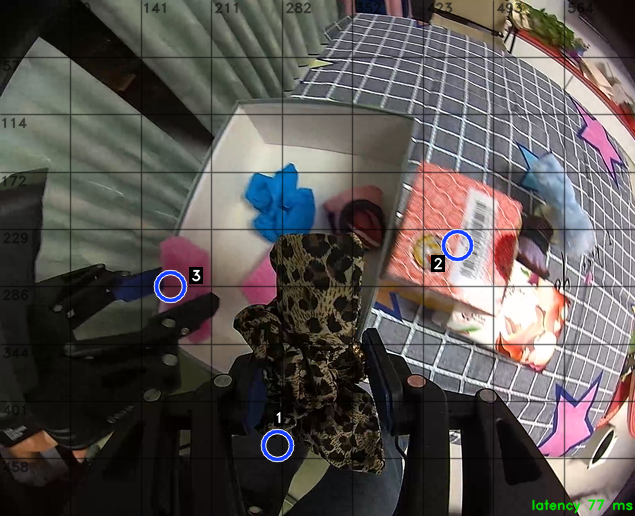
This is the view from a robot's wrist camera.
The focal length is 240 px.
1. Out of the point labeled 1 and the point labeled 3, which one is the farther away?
The point labeled 1
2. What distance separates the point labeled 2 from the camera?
4.9 inches
